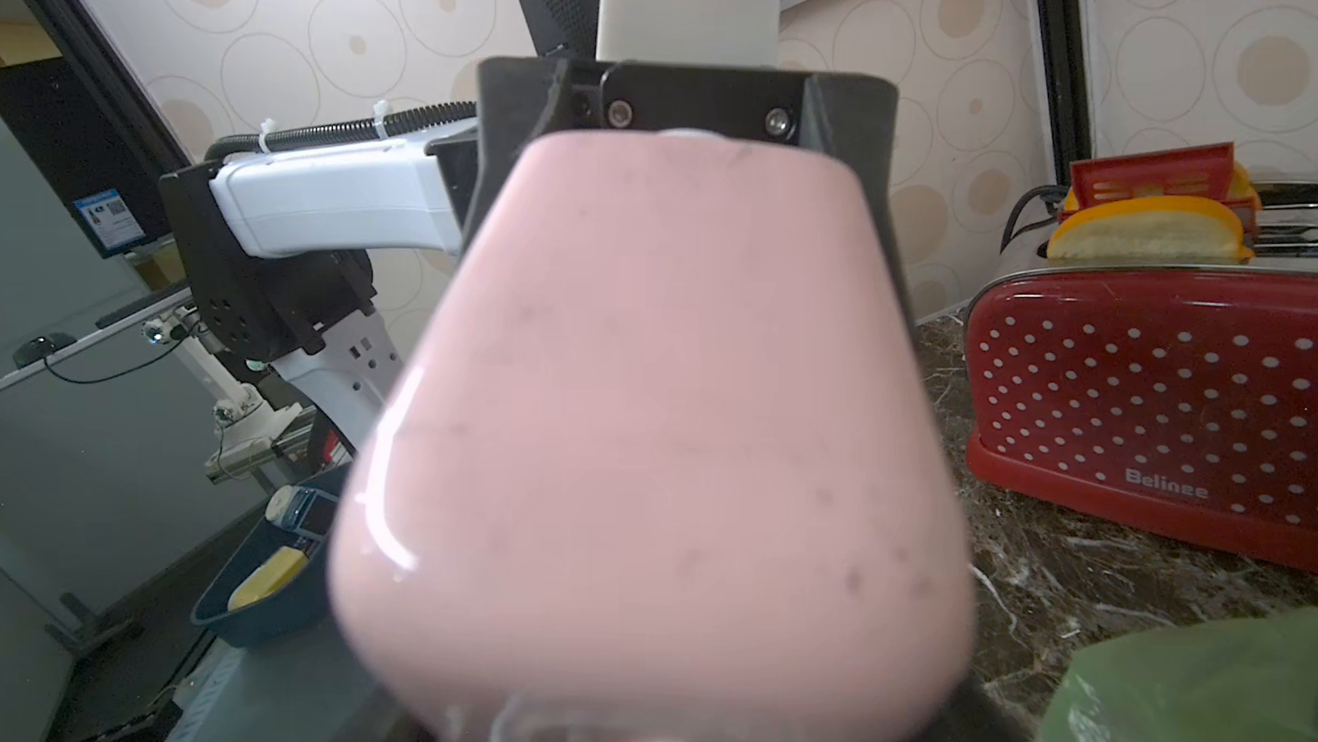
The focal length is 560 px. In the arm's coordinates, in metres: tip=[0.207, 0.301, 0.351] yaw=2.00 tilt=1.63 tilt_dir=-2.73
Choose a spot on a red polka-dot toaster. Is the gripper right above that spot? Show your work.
Red polka-dot toaster: pixel (1242, 408)
Where the gripper would land: (673, 619)
Offset right in the image ≈ 0.288 m
Offset up in the image ≈ 0.219 m
Image right, in the arm's axes = (cos(yaw), sin(yaw)) = (cos(2.00), sin(2.00)) = (-0.416, 0.909)
Image up, in the arm's axes = (-sin(yaw), cos(yaw)) = (-0.909, -0.416)
Move = offset right · image right + offset up · image up = 0.288 · (-0.416, 0.909) + 0.219 · (-0.909, -0.416) = (-0.319, 0.171) m
Target = tip + move = (0.207, 0.301) + (-0.319, 0.171) = (-0.112, 0.472) m
Distance to move = √((-0.319)² + 0.171²) = 0.362 m
Lined up (within 0.02 m)? 0.362 ≥ 0.02, so no
